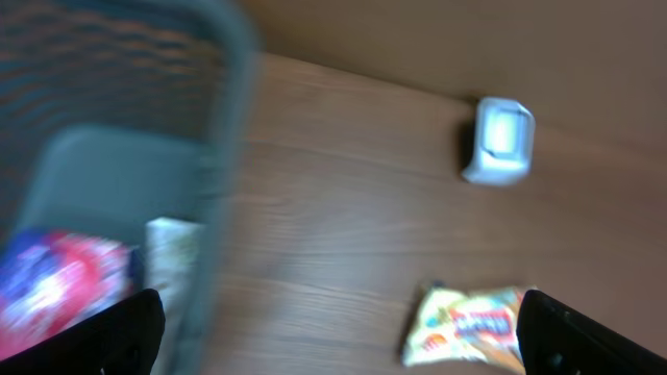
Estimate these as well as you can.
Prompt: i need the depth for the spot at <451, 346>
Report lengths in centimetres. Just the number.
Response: 48.5

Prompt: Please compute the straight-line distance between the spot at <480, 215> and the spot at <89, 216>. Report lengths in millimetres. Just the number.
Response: 595

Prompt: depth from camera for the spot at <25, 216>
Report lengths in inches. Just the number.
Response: 16.2

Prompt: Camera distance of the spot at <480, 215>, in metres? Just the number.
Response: 0.592

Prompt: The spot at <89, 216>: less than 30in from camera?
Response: yes

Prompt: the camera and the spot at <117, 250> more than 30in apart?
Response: no

